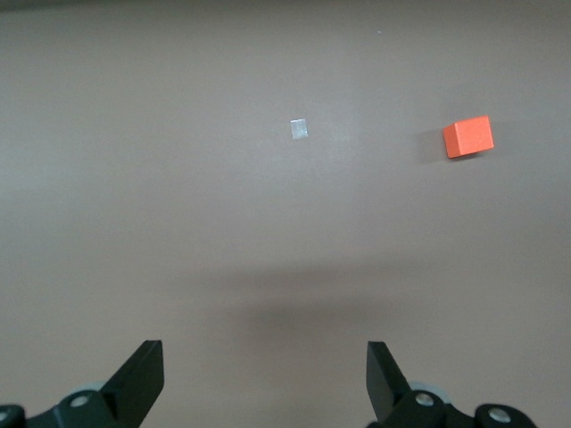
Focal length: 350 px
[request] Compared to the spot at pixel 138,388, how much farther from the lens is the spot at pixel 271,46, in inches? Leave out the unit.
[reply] 16.9
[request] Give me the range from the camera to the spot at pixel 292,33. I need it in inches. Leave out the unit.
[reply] 21.7
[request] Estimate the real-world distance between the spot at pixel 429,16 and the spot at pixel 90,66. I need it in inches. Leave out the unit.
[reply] 22.0
